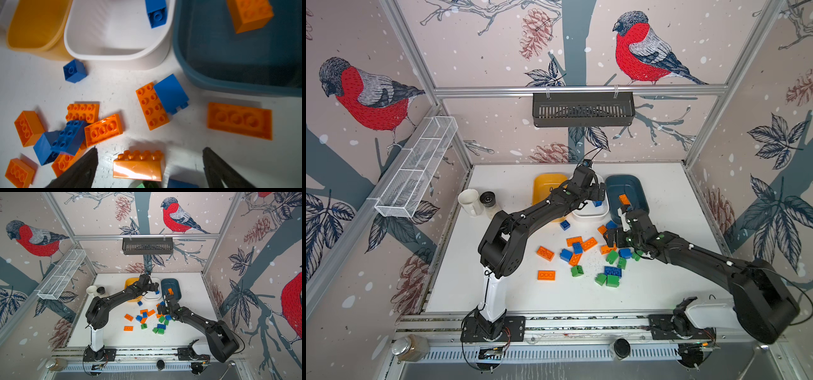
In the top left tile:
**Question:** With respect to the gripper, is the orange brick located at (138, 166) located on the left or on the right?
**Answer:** The orange brick located at (138, 166)? left.

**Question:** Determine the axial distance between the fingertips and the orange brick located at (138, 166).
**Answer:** It's 1.6 centimetres.

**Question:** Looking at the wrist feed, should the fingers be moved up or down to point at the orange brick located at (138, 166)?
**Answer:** Shift down, then it points at the orange brick located at (138, 166).

